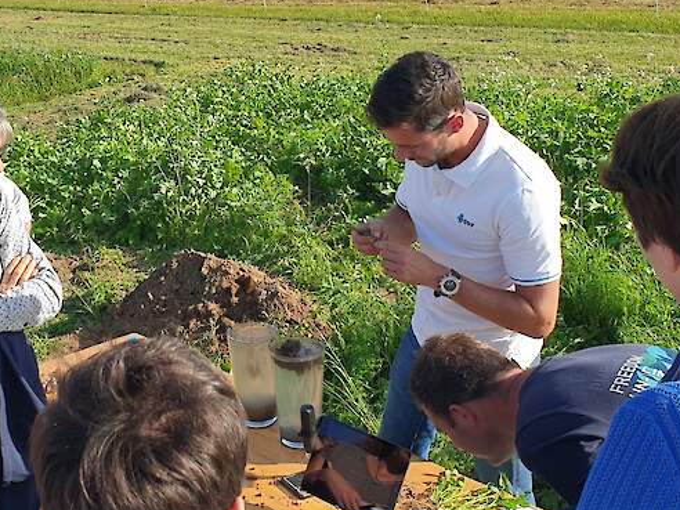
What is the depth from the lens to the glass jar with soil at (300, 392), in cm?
280.5
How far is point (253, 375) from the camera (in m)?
2.910
